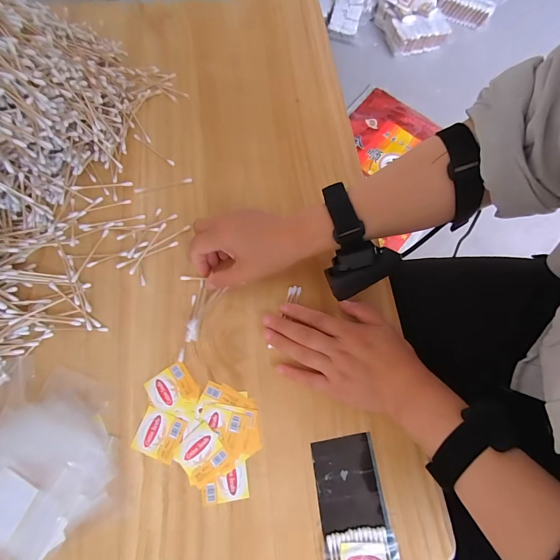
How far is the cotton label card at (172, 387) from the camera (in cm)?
31.1
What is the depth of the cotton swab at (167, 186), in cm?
38.8
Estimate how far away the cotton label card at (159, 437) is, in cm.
29.7
